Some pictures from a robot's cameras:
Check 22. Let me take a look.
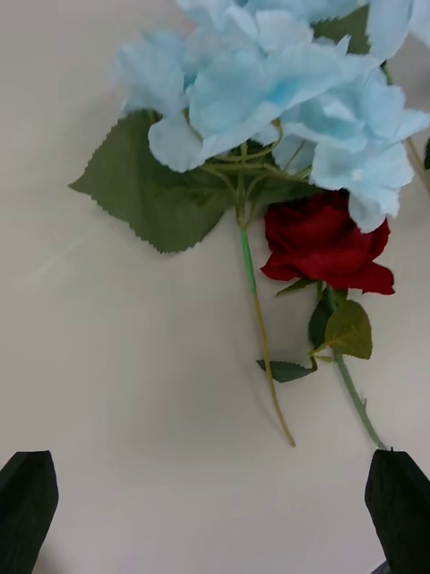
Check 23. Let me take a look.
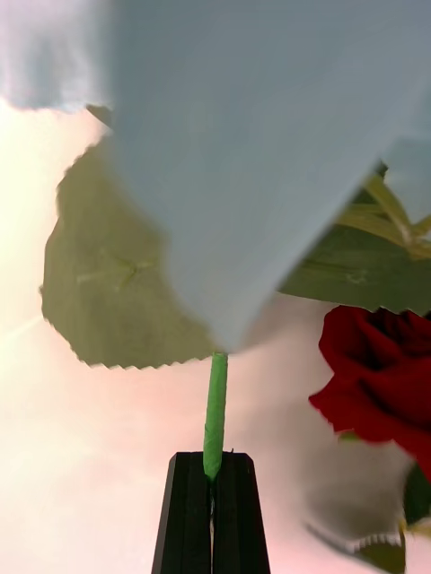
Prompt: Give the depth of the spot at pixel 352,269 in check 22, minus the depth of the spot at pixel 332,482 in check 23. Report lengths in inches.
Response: 1.9 inches

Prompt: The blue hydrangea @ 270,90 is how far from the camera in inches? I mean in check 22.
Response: approximately 5.4 inches

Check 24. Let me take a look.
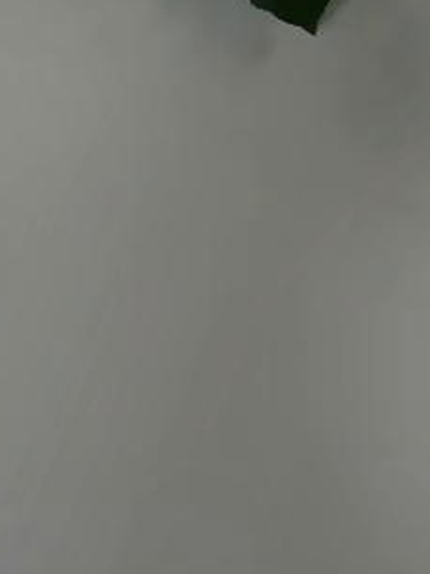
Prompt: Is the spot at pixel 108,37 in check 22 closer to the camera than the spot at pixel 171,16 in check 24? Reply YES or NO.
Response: YES

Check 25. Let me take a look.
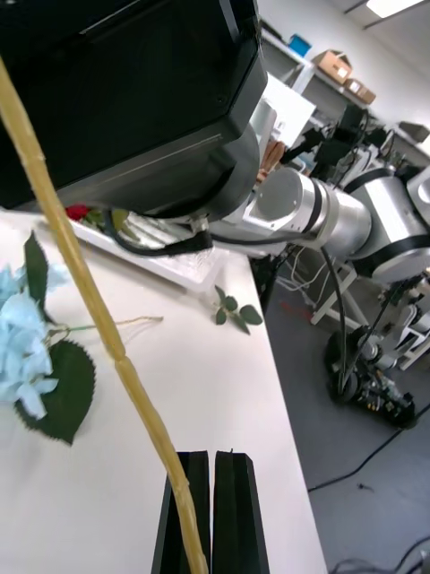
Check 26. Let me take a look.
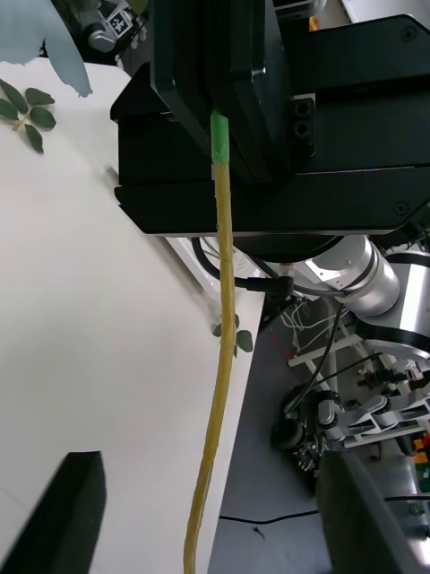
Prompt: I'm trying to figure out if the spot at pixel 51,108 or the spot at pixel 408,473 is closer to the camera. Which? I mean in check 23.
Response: the spot at pixel 51,108

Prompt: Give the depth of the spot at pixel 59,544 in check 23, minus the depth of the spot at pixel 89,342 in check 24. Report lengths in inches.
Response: -6.8 inches

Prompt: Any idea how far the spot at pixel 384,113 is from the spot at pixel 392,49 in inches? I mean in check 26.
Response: approximately 0.7 inches

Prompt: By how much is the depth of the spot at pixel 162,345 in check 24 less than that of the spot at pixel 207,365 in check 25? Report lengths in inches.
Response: 7.6 inches

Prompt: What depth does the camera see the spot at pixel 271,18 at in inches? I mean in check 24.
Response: approximately 19.0 inches

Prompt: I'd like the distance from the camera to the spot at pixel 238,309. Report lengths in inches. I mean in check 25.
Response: approximately 30.4 inches

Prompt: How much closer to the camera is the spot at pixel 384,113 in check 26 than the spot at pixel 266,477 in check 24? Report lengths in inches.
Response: 9.8 inches

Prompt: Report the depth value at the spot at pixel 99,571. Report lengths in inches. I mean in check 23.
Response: approximately 7.7 inches

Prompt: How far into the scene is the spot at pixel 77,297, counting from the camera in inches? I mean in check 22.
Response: approximately 8.9 inches

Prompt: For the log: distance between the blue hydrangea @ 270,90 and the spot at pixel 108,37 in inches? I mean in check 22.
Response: approximately 5.0 inches

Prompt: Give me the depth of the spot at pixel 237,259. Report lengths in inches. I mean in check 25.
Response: approximately 39.6 inches

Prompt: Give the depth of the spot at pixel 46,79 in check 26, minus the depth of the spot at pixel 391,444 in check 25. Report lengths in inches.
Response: -57.3 inches

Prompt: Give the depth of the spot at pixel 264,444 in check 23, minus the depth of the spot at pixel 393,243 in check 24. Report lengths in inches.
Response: -10.3 inches

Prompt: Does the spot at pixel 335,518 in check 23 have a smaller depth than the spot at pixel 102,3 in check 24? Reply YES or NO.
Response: YES

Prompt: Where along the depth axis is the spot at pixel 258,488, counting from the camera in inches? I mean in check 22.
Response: approximately 11.7 inches

